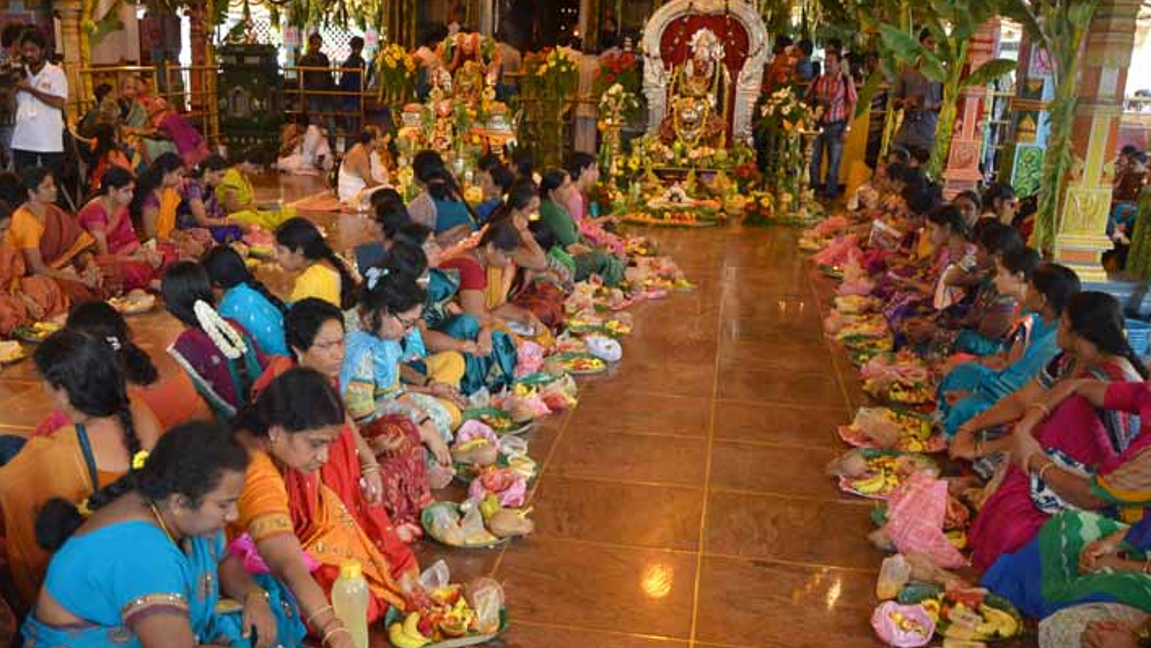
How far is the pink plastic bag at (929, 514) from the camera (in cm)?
411.7
